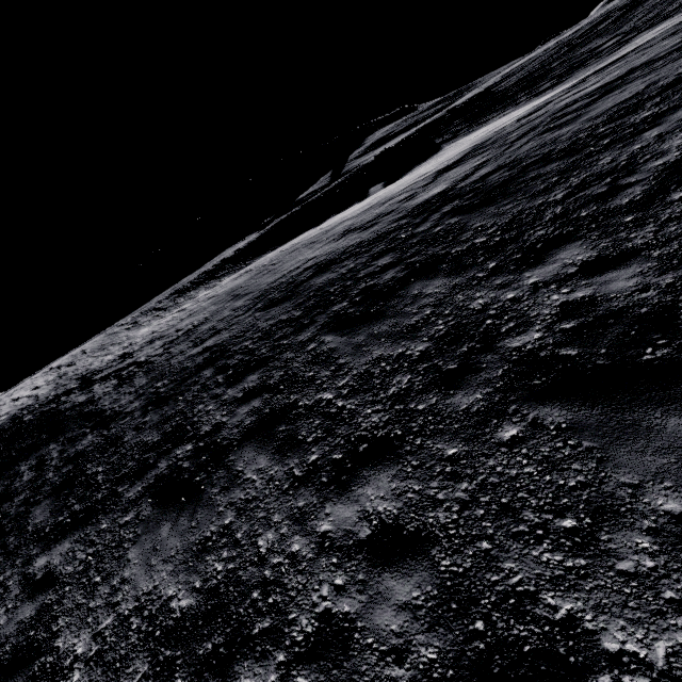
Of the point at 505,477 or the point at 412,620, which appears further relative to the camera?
the point at 505,477

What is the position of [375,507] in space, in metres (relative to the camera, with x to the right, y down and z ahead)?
(0.34, 1.66, 3.39)

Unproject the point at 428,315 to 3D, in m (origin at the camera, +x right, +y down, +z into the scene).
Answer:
(1.40, -0.40, 5.43)

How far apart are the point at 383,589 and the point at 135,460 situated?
6.05 metres

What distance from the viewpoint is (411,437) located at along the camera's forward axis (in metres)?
3.82

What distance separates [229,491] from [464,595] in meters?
3.29

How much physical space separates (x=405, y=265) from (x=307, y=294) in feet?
9.66

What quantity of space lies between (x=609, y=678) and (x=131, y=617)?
4574mm

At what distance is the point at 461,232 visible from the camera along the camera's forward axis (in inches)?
280

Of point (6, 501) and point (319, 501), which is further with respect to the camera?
point (6, 501)

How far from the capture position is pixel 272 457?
478cm

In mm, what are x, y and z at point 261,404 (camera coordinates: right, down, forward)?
(-1402, 1120, 6023)

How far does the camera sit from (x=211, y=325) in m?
12.1

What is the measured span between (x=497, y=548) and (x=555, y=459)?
0.89 metres

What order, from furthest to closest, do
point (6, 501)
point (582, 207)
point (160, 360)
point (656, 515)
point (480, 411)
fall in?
point (160, 360), point (6, 501), point (582, 207), point (480, 411), point (656, 515)

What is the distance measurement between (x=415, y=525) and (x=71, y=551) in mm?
5886

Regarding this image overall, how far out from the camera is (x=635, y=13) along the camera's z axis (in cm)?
2405

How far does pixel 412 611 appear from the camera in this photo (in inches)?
102

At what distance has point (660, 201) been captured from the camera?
4566mm

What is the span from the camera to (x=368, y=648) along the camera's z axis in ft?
8.38

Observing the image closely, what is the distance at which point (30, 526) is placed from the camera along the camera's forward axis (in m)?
6.95

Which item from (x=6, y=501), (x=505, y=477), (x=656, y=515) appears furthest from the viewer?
(x=6, y=501)

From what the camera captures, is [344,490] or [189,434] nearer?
[344,490]
